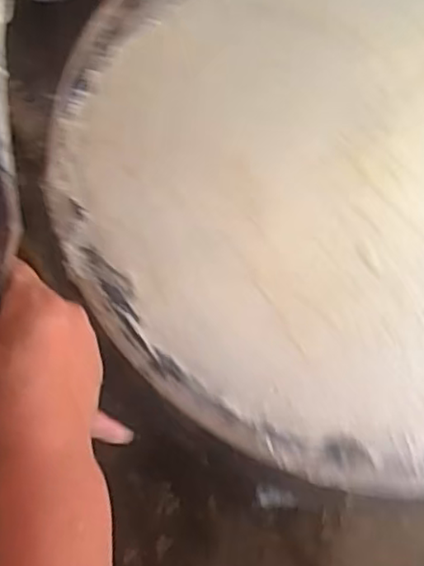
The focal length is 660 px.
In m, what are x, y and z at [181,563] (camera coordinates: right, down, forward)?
(-0.056, 0.497, 1.196)

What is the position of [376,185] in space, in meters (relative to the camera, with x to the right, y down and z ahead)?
(0.152, -0.091, 0.610)

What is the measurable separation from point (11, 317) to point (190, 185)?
323 millimetres

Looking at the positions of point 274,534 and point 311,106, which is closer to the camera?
point 311,106

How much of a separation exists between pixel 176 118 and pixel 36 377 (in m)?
0.39

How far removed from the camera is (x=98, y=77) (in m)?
0.66

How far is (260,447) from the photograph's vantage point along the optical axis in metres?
0.55

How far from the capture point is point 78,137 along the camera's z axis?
63.3 cm

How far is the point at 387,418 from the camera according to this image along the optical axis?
1.833 ft

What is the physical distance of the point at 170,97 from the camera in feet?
2.11

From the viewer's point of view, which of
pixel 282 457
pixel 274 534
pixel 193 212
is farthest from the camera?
pixel 274 534

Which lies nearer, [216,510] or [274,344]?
[274,344]

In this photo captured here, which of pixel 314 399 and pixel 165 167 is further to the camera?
pixel 165 167

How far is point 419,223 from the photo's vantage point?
604 mm

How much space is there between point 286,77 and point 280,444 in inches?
13.66

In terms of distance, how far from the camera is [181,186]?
614 millimetres

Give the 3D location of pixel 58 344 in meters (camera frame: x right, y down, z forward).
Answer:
(-0.075, 0.029, 0.321)

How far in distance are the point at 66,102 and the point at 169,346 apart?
268 mm

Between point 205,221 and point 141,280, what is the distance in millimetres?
81

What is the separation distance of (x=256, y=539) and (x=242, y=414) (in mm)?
709

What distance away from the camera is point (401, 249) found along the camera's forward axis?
599 mm

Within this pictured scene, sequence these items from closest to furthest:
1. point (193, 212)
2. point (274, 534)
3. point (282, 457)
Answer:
point (282, 457) < point (193, 212) < point (274, 534)

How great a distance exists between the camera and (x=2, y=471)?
30.2 cm
